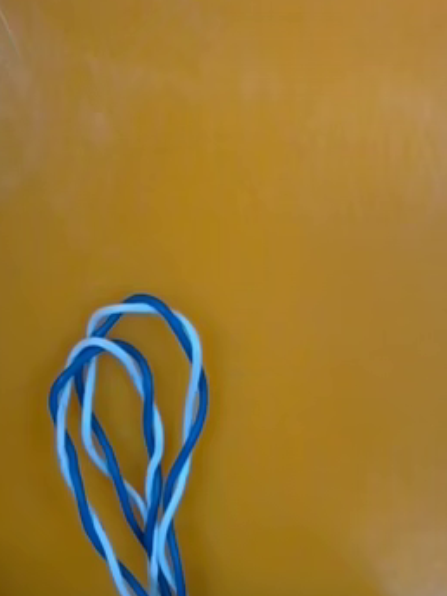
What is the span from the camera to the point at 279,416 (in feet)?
0.305

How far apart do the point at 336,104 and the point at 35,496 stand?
0.215 ft

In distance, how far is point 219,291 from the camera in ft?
0.293

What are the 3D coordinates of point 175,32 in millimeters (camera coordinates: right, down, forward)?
(-6, -32, 83)

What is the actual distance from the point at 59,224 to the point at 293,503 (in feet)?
0.163

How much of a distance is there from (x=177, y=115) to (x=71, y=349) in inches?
1.29

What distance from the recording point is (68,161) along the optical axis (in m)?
0.085

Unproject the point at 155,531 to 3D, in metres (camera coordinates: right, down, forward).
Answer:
(-0.009, 0.032, 0.092)

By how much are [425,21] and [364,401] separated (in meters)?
0.048

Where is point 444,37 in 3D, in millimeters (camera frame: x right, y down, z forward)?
(27, -31, 85)

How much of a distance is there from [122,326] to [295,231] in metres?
0.025

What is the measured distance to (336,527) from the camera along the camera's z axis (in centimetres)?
9.6

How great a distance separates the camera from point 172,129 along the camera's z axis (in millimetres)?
85

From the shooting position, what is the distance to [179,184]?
87mm

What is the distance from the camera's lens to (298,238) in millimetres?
89

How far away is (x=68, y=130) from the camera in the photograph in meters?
0.085

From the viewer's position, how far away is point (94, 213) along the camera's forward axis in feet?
0.284

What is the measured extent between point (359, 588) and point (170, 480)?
0.033m
